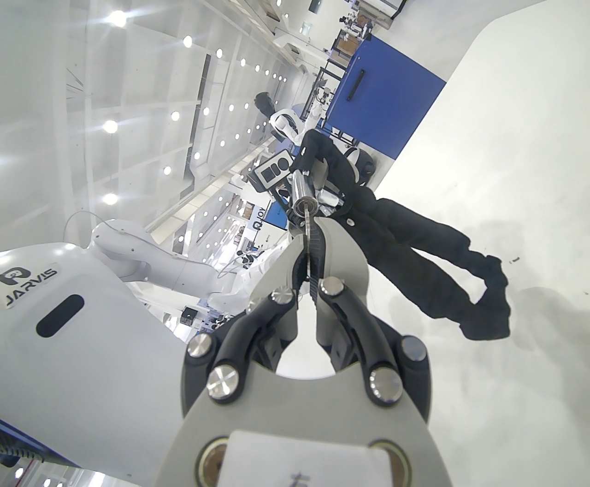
Query: closer one? the spot at 504,411 / the spot at 132,337
Result: the spot at 504,411
Query: Could you work out the distance between the spot at 504,411 and the spot at 242,142? Roughly is fine. Don't use digits.
Result: six thousand four hundred forty-four millimetres
Query: Quick one: depth of the spot at 97,305? Roughly is fine. Don't use digits.
Result: three hundred seventeen millimetres
Query: Find the distance between the spot at 181,280 and the camera. Roughly is fine. Don't use digits.
Result: five hundred fifteen millimetres
Query: Checking: how far is the spot at 242,142 from my camera right now? Roughly is fine. Don't use digits.
Result: five thousand eight hundred sixty-eight millimetres
Query: How far is the spot at 121,309 from where the picture was taken? Roughly is fine. Don't use digits.
Result: three hundred forty-six millimetres
Query: 600 millimetres: is the spot at 464,197 farther than that from the camera? (Y/N)
Result: N
